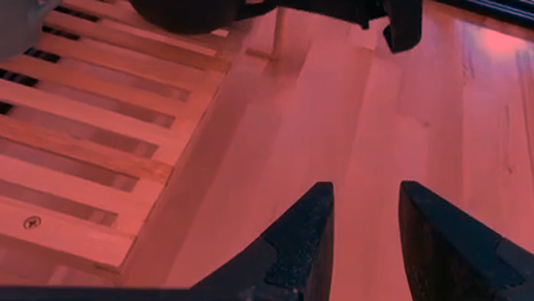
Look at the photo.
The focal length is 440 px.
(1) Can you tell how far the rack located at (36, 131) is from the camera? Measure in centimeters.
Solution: Roughly 30.2cm
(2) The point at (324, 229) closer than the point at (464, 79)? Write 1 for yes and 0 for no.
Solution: 1
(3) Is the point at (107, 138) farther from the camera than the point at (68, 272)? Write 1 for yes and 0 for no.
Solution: 0
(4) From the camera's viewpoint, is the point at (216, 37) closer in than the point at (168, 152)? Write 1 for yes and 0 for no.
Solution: 0
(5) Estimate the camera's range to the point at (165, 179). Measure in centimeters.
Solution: Roughly 29.0cm
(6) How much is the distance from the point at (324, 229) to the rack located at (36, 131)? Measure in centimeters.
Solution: Roughly 27.5cm
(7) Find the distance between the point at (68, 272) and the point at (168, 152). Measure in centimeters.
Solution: Roughly 19.3cm
